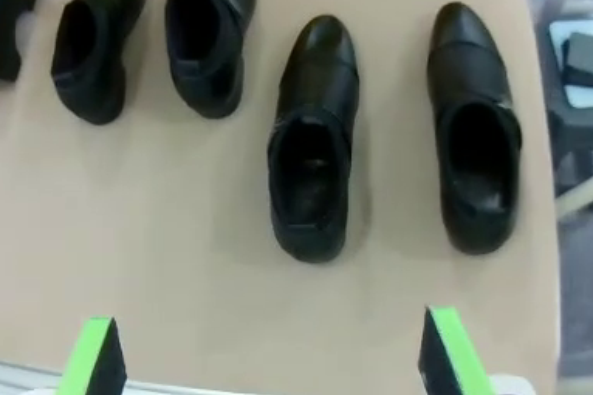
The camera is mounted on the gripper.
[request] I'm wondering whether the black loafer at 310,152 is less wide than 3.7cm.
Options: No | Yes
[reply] No
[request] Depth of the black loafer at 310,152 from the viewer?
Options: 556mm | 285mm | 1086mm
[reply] 556mm
